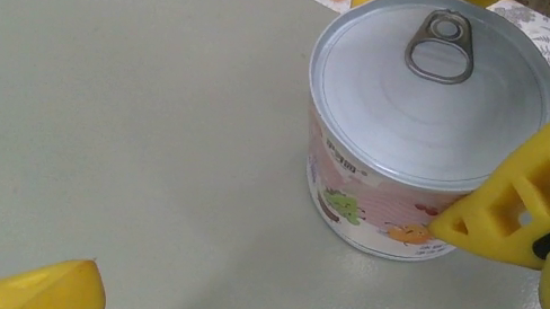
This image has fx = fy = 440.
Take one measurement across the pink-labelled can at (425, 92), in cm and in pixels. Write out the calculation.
Actual size ~ 9.4 cm
Edges: (325, 221), (488, 11)
Size in the image = sqrt((488 - 325)**2 + (221 - 11)**2) = 266 px
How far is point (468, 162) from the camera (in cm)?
11.7
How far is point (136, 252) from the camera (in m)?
0.165
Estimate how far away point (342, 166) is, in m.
0.126
